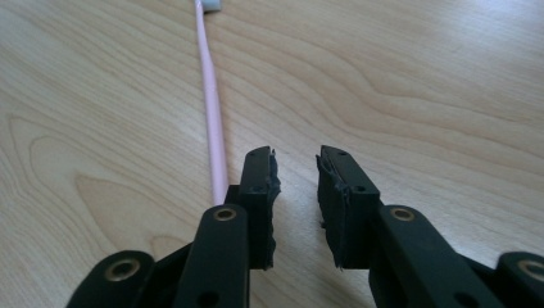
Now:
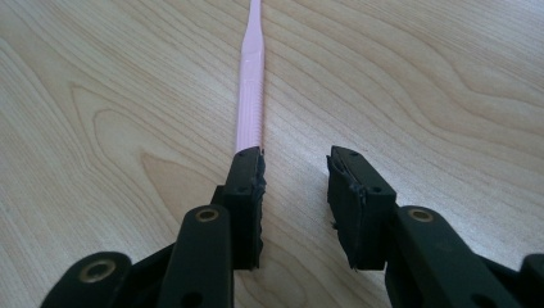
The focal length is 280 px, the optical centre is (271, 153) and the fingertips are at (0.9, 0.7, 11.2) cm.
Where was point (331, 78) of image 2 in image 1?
[257, 92]
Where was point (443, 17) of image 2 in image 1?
[352, 34]
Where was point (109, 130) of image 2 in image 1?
[45, 155]
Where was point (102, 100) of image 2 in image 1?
[39, 128]
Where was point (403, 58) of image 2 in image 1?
[319, 70]
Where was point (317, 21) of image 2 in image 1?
[244, 44]
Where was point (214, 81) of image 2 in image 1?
[150, 103]
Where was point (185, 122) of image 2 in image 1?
[120, 142]
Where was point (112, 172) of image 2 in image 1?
[44, 196]
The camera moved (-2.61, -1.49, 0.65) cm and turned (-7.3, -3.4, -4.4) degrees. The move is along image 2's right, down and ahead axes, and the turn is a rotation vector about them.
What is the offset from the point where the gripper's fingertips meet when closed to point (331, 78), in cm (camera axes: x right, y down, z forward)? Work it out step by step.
Match in image 1: (257, 92)
Lens distortion: small
Corrected for the turn = (257, 92) rotated by (7.3, 3.4, 4.4) degrees = (280, 53)
Parallax in x = 280 - 331 = -51 px
Pixels from centre = 280 - 271 = 9 px
Depth = (focal length * move right - pixels from centre * move ahead) / parallax = (280 * (-2.61) - 9 * 0.65) / (-51) = (-730.8 - 5.85) / (-51) = -736.65 / (-51) = 14.4 cm
Right of the camera = (x - centre x) * depth / focal length = (331 - 271) * 14.4 / 280 = 3.1 cm
Down from the camera = (y - centre y) * depth / focal length = (78 - 153) * 14.4 / 280 = -3.9 cm
From the fingertips = (right, down, depth) - fingertips = (3.1, -3.9, 14.4) - (0.9, 0.7, 11.2) = (2.2, -4.6, 3.2) cm
Would closing now pinch that exact spot? no
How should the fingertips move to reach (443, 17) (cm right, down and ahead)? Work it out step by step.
Match in image 1: (352, 34)
Lens distortion: small
Corrected for the turn = (352, 34) rotated by (7.3, 3.4, 4.4) degrees = (388, -6)
Parallax in x = 388 - 443 = -55 px
Pixels from centre = 388 - 271 = 117 px
Depth = (focal length * move right - pixels from centre * move ahead) / parallax = (280 * (-2.61) - 117 * 0.65) / (-55) = (-730.8 - 76.05) / (-55) = -806.85 / (-55) = 14.7 cm
Right of the camera ≈ 9.1 cm
Down from the camera ≈ -7.3 cm
From the fingertips = (right, down, depth) - fingertips = (9.1, -7.3, 14.7) - (0.9, 0.7, 11.2) = (8.2, -8.0, 3.5) cm
Would closing now pinch that exact spot? no
